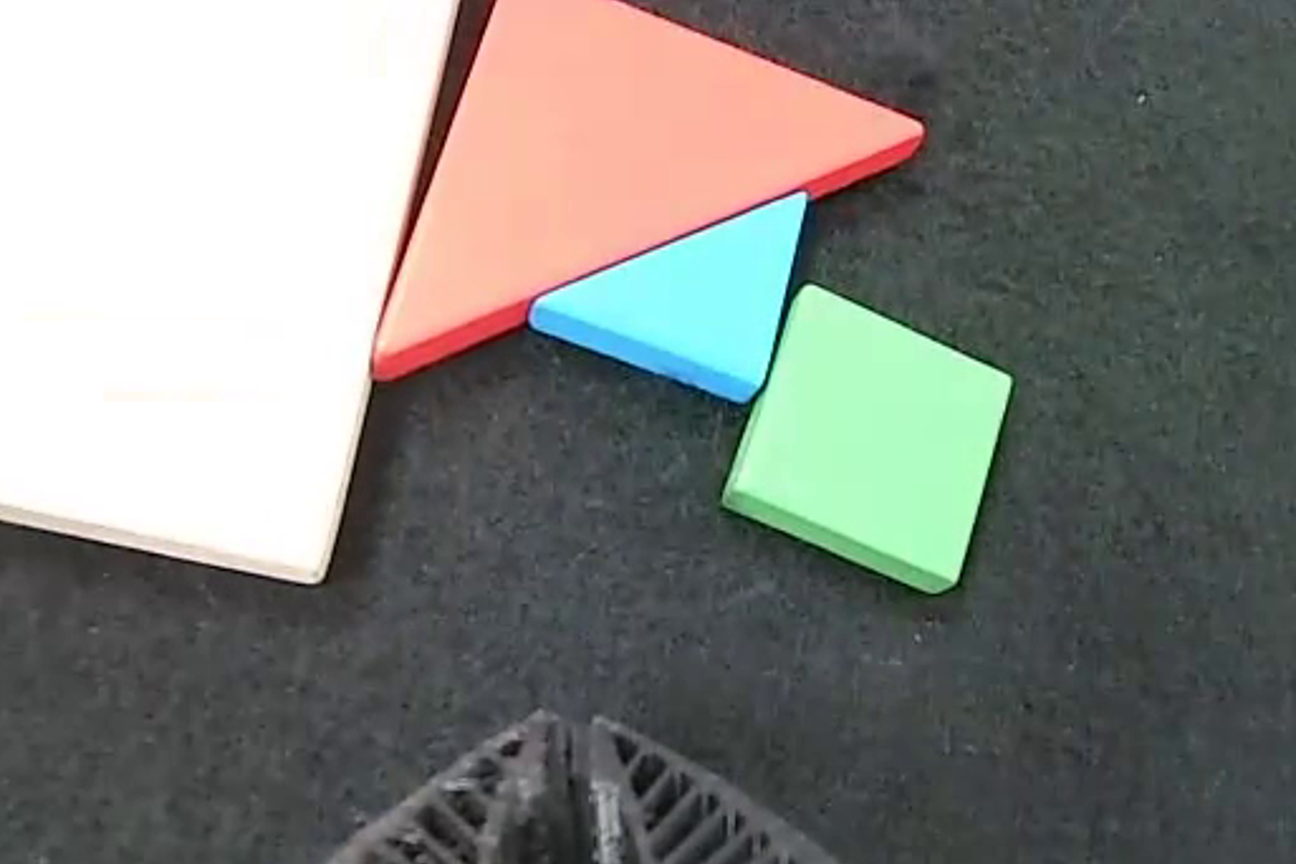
Width across the green square at pixel (875, 425), please. I need it in centimetres.
3.6

How distant is the red triangle at pixel (615, 130) from the small blue triangle at pixel (688, 312) in centimetres?
3.1

